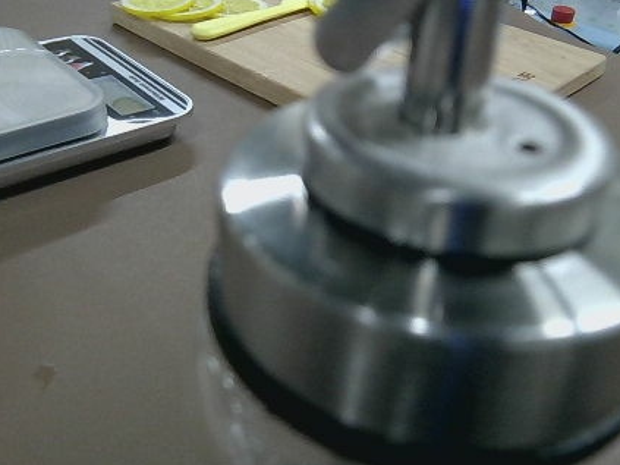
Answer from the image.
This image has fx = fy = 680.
> Report the depth value at the surface at (132, 116). [centimetres]
38.3 centimeters.
> What's the z-distance of the surface at (82, 68) from the camera? [centimetres]
43.1 centimeters.
> how far between the surface at (437, 21) and the surface at (10, 392)
[centimetres]
19.8 centimeters.
